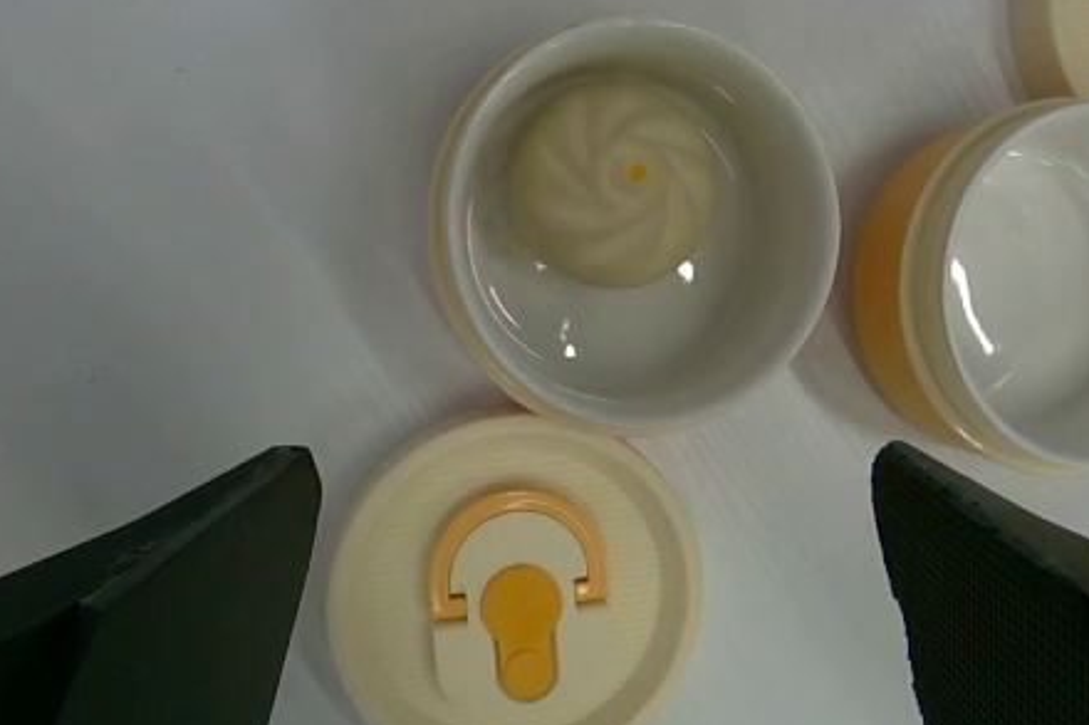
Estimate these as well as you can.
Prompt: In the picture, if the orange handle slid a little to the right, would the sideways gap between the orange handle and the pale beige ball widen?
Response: no

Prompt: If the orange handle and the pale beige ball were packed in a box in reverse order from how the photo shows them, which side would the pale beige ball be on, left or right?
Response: left

